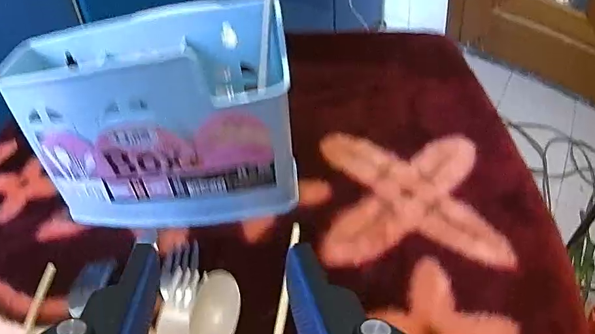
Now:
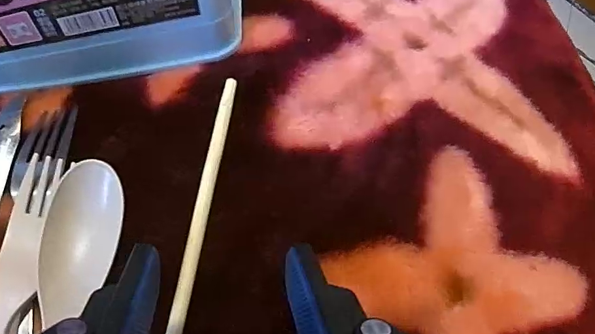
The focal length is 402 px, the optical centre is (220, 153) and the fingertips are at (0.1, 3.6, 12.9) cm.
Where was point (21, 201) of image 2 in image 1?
[170, 298]
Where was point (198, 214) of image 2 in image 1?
[282, 304]
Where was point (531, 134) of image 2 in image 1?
[483, 241]
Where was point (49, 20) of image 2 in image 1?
[181, 184]
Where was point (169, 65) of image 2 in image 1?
[254, 215]
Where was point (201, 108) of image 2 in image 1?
[278, 243]
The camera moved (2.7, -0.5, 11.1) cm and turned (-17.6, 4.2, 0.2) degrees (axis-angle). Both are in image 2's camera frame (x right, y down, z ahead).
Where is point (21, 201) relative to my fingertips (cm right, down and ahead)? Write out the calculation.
Match in image 1: (170, 298)
Lens distortion: too large to triangulate
Depth ≈ 14.0 cm
Right of the camera ≈ -7.6 cm
Down from the camera ≈ 1.9 cm
From the fingertips = (right, down, depth) − fingertips = (-7.6, 1.9, 14.0) − (0.1, 3.6, 12.9) = (-7.7, -1.7, 1.1) cm
Is that point where the fingertips would close? no
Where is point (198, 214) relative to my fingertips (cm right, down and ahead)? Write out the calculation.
Match in image 1: (282, 304)
Lens distortion: too large to triangulate
Depth ≈ 13.1 cm
Right of the camera = (x − centre x) × depth / focal length = (198 − 220) × 13.1 / 402 = -0.7 cm
Down from the camera = (y − centre y) × depth / focal length = (214 − 153) × 13.1 / 402 = 2.0 cm
From the fingertips = (right, down, depth) − fingertips = (-0.7, 2.0, 13.1) − (0.1, 3.6, 12.9) = (-0.8, -1.6, 0.2) cm
Is that point where the fingertips would close? maybe
